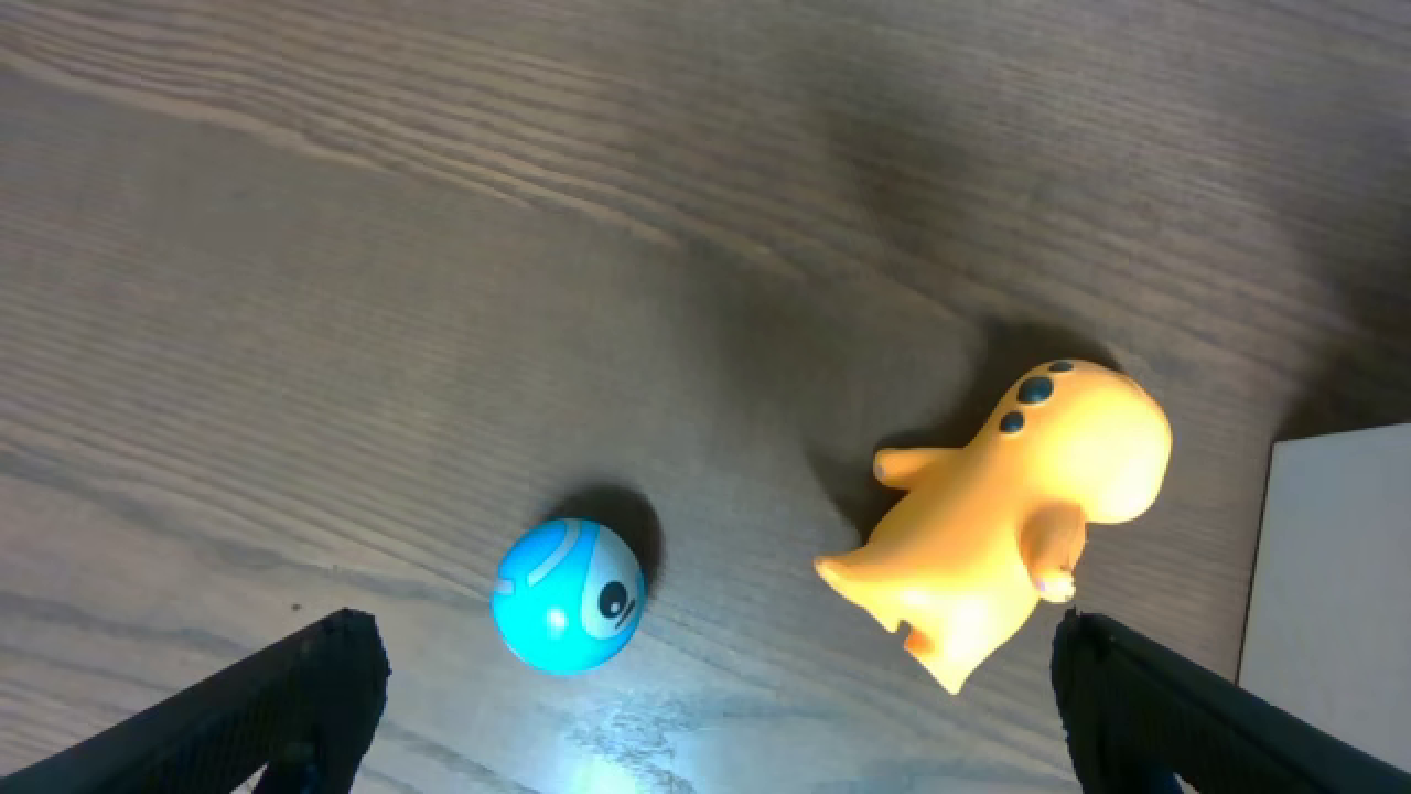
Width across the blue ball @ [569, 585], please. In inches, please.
I'd estimate 2.2 inches.
